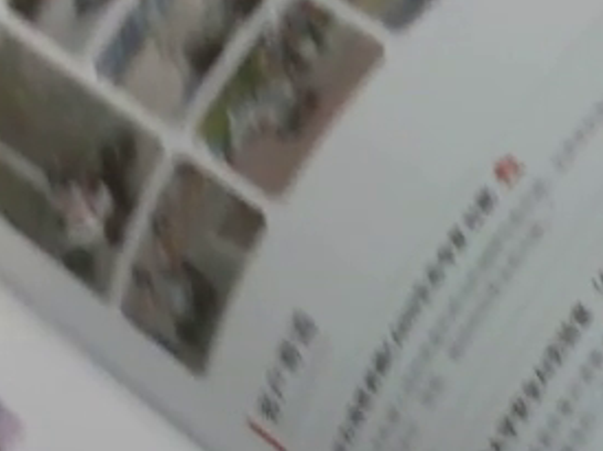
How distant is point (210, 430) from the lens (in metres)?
0.327

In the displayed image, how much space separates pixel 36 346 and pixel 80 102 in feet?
0.216

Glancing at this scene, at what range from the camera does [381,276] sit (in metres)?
0.308

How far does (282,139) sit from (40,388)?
9.3 centimetres

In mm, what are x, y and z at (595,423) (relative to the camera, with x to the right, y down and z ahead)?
(62, 42, 276)

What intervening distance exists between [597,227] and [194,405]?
0.361ft

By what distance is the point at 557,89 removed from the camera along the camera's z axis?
0.304 metres

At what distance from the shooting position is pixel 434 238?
0.305 m

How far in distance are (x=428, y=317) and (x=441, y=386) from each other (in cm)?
1.6

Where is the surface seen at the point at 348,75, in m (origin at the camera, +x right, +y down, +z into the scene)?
(0.012, -0.037, 0.329)

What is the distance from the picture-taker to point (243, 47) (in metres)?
0.346

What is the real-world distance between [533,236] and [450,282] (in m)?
0.022

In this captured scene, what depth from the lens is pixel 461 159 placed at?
12.13 inches

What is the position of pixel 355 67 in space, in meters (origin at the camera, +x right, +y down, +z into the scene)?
(0.013, -0.039, 0.329)

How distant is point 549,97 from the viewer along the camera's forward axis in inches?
11.98

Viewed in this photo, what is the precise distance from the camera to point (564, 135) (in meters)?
0.299

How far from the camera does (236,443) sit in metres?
0.322

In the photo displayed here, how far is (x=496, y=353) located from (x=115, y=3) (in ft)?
0.483
